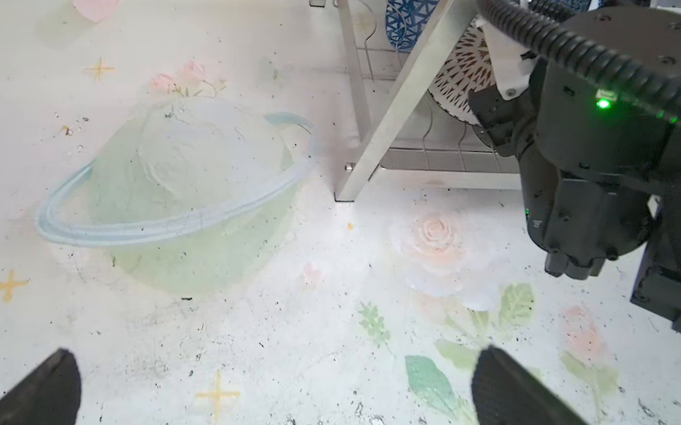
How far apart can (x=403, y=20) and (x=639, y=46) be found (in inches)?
13.08

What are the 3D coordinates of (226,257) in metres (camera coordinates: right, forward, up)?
(-0.104, 0.363, -0.036)

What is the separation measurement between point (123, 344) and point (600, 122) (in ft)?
1.107

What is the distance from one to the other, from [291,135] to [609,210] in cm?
28.2

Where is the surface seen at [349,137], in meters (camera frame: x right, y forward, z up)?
(0.007, 0.447, 0.079)

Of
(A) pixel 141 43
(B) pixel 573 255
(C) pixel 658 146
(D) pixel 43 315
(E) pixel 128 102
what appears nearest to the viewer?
(C) pixel 658 146

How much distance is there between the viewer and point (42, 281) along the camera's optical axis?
312mm

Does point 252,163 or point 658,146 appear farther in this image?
point 252,163

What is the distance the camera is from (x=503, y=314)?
42.0 cm

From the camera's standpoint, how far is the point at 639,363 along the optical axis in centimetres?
44.1

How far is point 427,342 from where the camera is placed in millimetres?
389

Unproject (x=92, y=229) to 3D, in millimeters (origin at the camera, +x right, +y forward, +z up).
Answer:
(-220, 337, -14)

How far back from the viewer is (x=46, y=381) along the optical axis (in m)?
0.078

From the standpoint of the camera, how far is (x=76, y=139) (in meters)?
0.359

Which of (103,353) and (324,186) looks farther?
(324,186)

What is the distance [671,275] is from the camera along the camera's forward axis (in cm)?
21.6

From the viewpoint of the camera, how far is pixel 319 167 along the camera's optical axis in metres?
0.423

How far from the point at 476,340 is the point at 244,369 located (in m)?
0.205

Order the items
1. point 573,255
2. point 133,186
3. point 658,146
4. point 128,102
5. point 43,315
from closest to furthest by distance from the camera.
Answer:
point 658,146 → point 573,255 → point 43,315 → point 133,186 → point 128,102

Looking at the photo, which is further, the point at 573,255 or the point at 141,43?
the point at 141,43

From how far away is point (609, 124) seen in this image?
0.638ft

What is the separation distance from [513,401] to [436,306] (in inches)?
12.35

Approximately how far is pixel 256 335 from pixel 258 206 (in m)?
0.108
